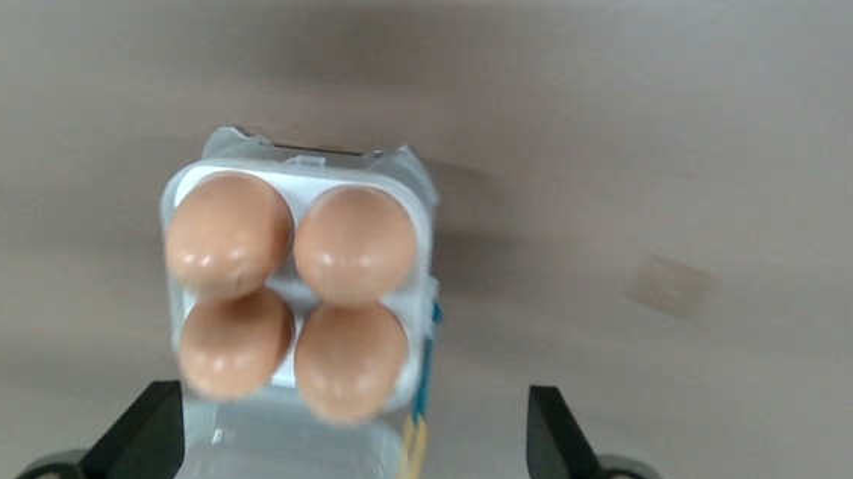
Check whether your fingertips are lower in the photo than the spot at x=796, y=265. yes
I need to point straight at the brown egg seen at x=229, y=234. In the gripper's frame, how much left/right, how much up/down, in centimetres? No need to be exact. 5 cm left and 4 cm up
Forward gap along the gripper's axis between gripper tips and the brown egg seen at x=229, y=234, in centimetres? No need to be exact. 5 cm
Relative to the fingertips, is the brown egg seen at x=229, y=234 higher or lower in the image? higher
